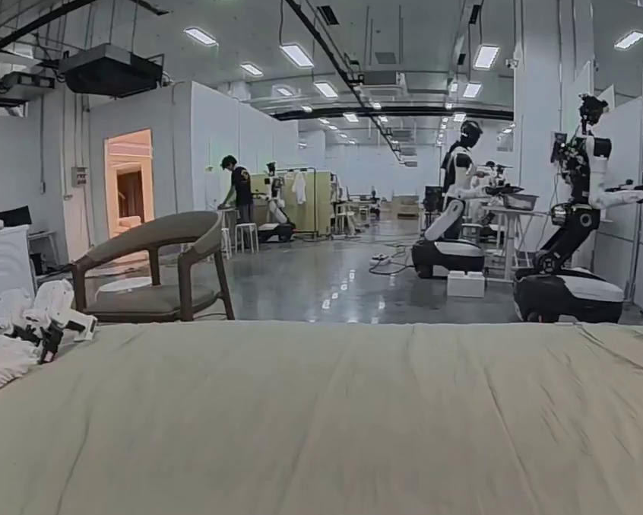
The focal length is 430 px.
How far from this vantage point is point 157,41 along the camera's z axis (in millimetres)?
7008

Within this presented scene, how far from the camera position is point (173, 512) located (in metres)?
0.383

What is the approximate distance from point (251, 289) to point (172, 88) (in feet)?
15.563

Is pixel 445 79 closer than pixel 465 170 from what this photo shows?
No

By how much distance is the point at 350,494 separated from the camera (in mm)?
400

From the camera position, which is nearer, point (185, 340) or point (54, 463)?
point (54, 463)

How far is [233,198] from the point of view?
752.1 centimetres

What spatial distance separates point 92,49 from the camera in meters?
5.873

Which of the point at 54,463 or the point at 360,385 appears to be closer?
the point at 54,463

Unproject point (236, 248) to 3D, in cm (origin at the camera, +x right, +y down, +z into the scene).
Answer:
(-136.4, -18.0, 700.0)

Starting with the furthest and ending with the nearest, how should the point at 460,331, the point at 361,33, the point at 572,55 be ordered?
the point at 361,33
the point at 572,55
the point at 460,331

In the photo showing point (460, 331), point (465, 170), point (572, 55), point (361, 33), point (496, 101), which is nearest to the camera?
point (460, 331)

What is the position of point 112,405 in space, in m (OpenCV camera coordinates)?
(-0.362, 0.224, 0.653)

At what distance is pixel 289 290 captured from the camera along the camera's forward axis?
13.334ft

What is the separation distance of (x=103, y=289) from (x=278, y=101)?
666.3 centimetres

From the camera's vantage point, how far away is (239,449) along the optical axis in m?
0.501

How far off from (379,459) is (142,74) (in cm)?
779.8

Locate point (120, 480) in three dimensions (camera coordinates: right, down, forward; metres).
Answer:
(-0.254, 0.247, 0.441)

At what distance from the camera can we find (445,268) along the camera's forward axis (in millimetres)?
4011

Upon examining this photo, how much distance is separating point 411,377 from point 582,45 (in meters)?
6.404

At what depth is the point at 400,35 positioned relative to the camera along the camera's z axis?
24.553ft

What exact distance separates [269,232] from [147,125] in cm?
293.1

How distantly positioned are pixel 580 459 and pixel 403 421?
24.2cm
